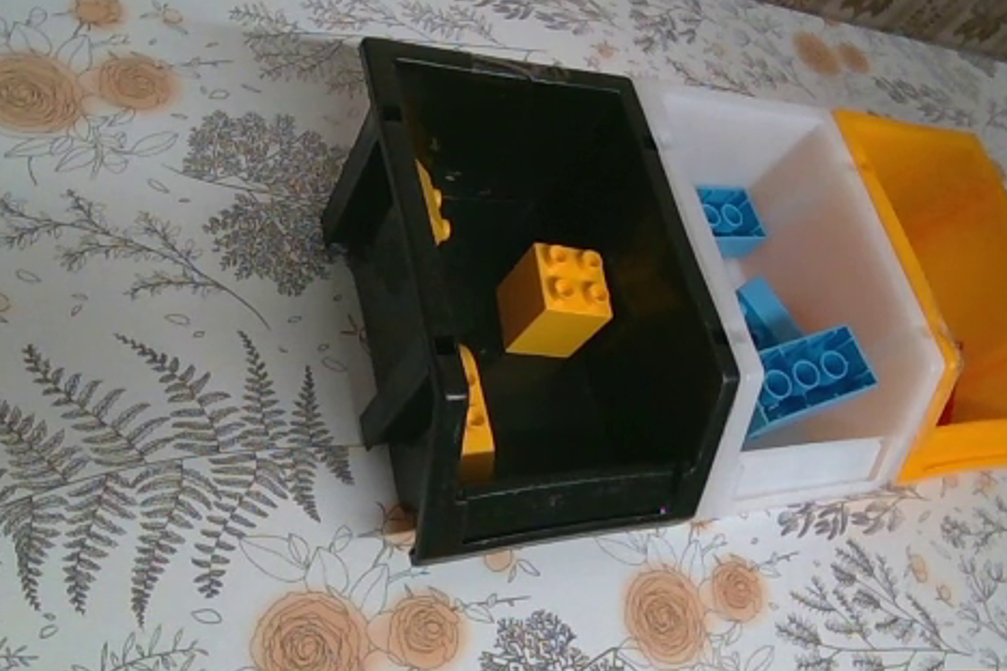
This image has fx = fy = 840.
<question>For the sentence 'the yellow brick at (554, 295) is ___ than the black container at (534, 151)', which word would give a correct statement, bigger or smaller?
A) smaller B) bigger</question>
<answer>A)</answer>
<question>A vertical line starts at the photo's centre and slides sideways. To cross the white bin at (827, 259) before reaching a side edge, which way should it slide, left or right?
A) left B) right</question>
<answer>B)</answer>
